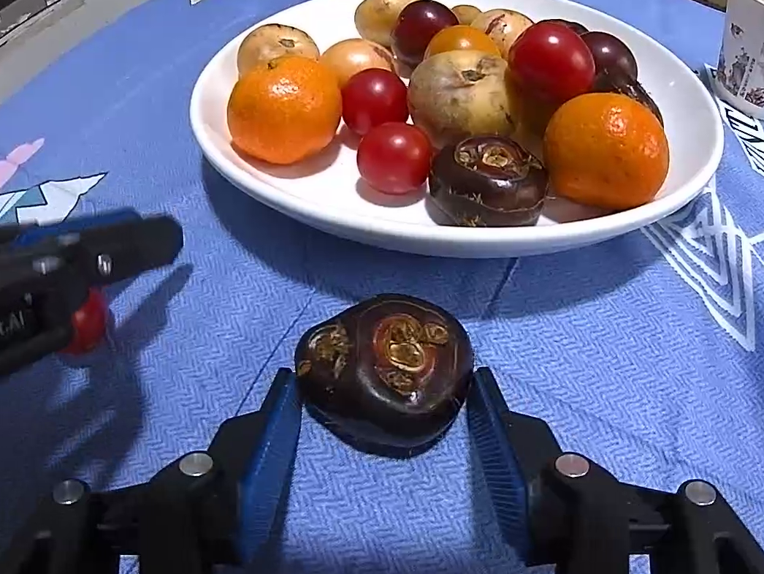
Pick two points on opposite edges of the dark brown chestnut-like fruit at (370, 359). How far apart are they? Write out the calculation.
Physical size ~ 4.3 cm
Edge pixels: (317, 324), (455, 416)
Apparent size = sqrt((455 - 317)**2 + (416 - 324)**2) = 166 px
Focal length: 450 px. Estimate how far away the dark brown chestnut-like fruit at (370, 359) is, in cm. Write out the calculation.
Depth = focal length * physical size / apparent size = 450 * 4.3 / 166 = 11.7 cm
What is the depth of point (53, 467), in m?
0.114
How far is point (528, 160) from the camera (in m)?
0.146
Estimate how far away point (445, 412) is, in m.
0.110
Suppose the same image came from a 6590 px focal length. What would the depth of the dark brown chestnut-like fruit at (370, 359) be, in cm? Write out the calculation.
Depth = focal length * physical size / apparent size = 6590 * 4.3 / 166 = 170.7 cm
